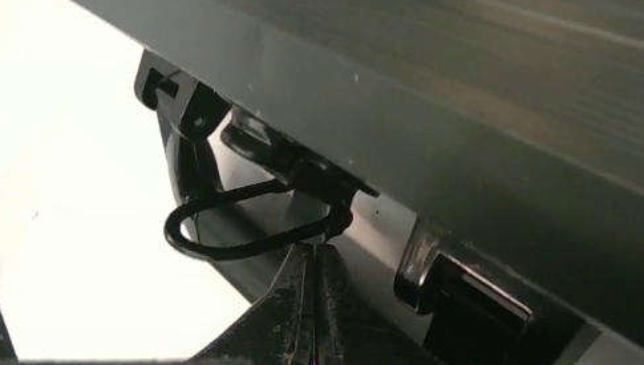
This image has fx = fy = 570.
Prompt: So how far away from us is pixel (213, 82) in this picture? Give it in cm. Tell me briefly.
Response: The camera is separated from pixel (213, 82) by 10.3 cm.

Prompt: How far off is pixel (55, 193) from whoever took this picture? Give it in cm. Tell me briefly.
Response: The range from the camera to pixel (55, 193) is 29.6 cm.

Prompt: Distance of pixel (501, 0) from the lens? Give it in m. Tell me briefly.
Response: The camera sees pixel (501, 0) at a depth of 0.063 m.

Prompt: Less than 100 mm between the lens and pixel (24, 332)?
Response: No

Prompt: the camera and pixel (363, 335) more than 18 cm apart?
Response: No

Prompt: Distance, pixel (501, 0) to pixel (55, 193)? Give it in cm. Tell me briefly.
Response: A string stretched from pixel (501, 0) to pixel (55, 193) would measure 28.3 cm.

